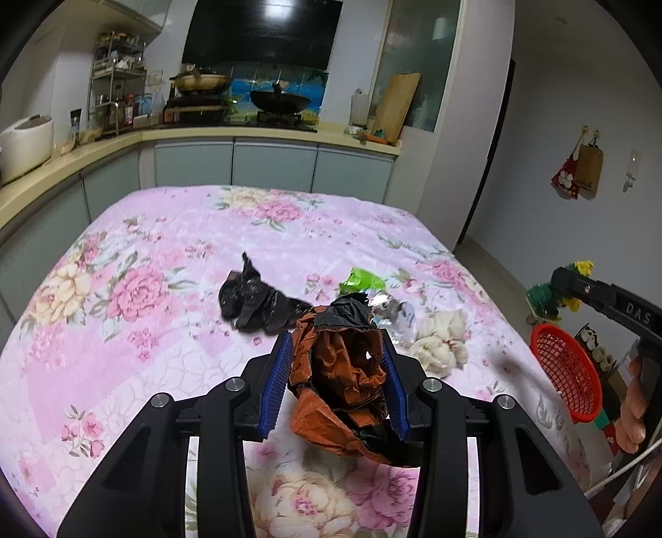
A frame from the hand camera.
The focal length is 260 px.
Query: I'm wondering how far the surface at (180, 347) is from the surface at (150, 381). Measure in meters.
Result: Approx. 0.04 meters
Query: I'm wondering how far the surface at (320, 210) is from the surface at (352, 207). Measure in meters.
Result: Approx. 0.08 meters
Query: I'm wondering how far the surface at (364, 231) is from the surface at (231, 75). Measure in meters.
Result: Approx. 1.43 meters
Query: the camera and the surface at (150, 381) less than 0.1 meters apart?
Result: No
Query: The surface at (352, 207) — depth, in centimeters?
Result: Approx. 51 centimeters
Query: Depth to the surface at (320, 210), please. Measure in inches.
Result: Approx. 18 inches
